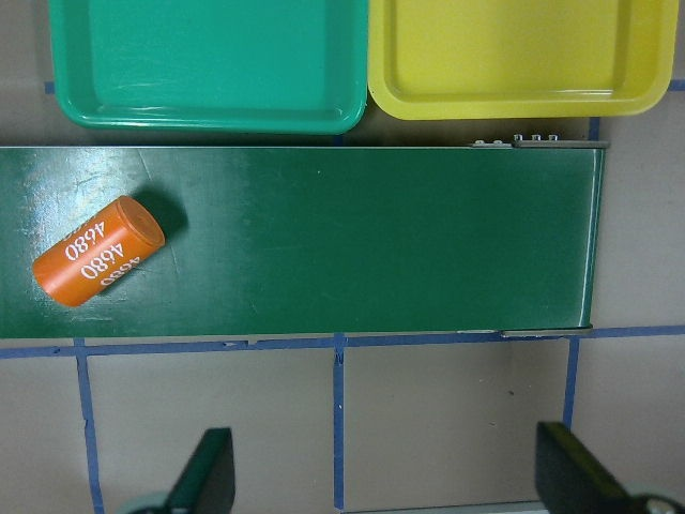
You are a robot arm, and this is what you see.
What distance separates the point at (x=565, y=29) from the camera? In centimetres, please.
43.4 cm
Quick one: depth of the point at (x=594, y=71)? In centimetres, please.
44.3 cm
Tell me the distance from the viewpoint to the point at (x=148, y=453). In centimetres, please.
49.1 cm
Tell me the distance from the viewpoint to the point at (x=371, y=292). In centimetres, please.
40.1 cm
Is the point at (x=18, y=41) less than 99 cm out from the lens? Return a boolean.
True
